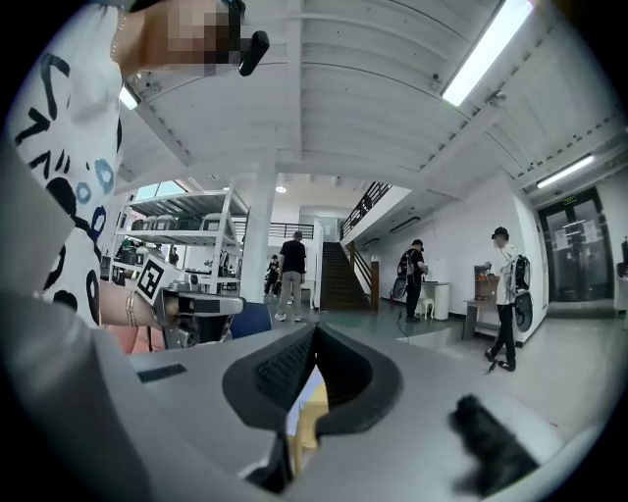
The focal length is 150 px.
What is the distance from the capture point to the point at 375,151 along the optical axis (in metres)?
1.87

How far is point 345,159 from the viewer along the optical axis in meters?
2.00

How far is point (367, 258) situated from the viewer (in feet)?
18.58

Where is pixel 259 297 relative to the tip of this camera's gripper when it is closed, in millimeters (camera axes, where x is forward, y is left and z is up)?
(1541, 689, -509)

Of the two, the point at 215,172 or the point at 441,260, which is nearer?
the point at 215,172

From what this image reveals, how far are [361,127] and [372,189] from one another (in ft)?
10.82

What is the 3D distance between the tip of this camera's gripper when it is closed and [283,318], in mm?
2866

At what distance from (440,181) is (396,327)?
2691 mm

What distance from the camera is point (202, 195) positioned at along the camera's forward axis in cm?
125.0

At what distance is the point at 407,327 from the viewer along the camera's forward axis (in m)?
2.12

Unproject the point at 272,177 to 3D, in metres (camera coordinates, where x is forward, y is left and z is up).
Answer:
(1.865, 0.628, 0.993)

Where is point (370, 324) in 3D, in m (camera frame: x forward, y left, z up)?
(2.474, -0.957, -1.355)

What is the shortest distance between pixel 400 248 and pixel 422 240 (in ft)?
3.17

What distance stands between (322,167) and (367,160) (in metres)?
0.73

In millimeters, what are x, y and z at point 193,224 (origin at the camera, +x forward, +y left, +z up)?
(1302, 1332, 282)

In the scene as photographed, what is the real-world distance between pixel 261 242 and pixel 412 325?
2.83 metres

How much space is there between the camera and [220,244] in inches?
46.15

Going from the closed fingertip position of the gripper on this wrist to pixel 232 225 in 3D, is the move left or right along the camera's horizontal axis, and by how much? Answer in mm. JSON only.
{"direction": "left", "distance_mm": 881}

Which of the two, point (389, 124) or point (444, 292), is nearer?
point (389, 124)

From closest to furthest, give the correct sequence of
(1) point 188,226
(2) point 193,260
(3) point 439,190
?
(1) point 188,226 → (3) point 439,190 → (2) point 193,260

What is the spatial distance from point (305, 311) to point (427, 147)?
3.93 m

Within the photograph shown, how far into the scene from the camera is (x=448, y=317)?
237.2 centimetres

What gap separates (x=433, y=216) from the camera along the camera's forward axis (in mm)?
3149

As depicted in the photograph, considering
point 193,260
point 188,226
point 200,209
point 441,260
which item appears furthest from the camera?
point 193,260

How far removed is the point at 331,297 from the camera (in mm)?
4098

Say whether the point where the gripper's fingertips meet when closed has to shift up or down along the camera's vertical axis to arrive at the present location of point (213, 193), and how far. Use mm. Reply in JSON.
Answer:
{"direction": "up", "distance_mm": 622}

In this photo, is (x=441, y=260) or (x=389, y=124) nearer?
(x=389, y=124)
